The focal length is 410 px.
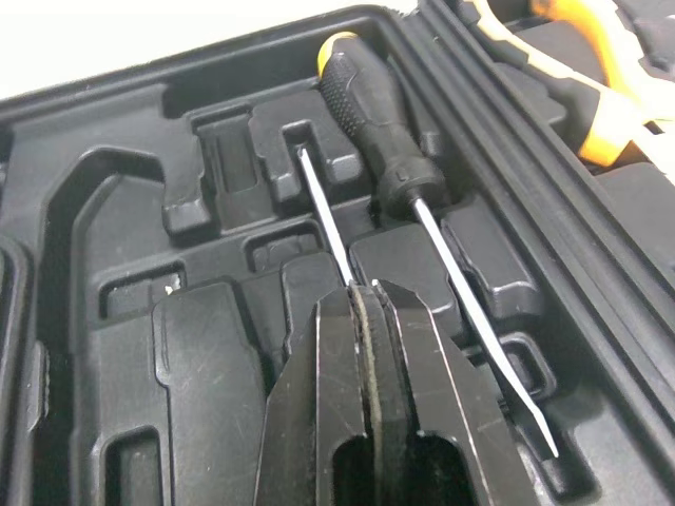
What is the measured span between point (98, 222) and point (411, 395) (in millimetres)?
129

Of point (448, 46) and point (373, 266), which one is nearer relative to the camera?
point (373, 266)

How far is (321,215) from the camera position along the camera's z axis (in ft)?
0.41

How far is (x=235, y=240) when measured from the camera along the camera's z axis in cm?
13.2

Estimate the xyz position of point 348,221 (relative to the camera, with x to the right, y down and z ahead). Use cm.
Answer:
(0.3, -1.1, 13.2)

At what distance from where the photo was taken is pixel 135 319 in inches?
4.76

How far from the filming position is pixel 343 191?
134 mm

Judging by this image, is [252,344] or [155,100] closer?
[252,344]

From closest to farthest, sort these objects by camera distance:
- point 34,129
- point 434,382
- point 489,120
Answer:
point 434,382 < point 489,120 < point 34,129

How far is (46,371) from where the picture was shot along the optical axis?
10.6 cm

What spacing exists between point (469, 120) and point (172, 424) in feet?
0.39

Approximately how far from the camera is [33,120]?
0.512ft

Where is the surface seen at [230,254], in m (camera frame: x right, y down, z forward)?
(-0.034, -0.001, 0.131)

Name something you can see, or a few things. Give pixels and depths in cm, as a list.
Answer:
- thin screwdriver (322,205): 12.9 cm
- black-handled screwdriver (364,112): 13.8 cm

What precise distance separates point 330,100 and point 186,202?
0.06 meters

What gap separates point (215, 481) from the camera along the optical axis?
9.0 centimetres

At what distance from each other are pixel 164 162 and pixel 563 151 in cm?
12.5

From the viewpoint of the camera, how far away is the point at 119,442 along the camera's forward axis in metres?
0.10
